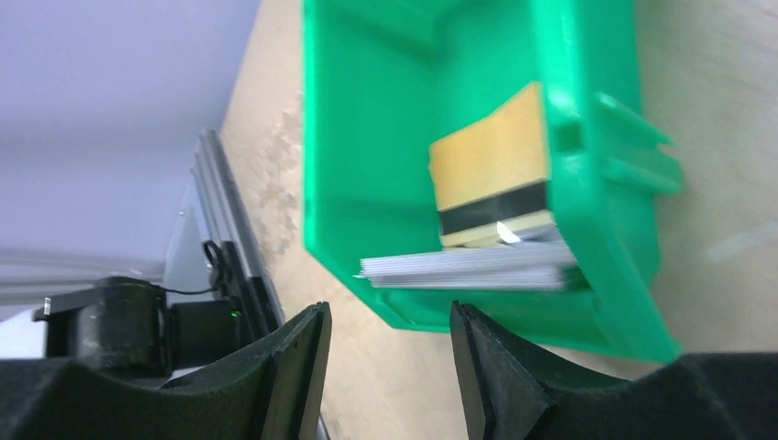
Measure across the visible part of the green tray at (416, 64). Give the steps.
Physical size ≈ 13.9 cm
Opposite edges: (305, 179), (681, 180)
Apparent size = √((681 - 305)² + (180 - 179)²) = 376 px
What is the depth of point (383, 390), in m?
0.247
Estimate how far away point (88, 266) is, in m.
0.629
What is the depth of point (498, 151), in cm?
17.4
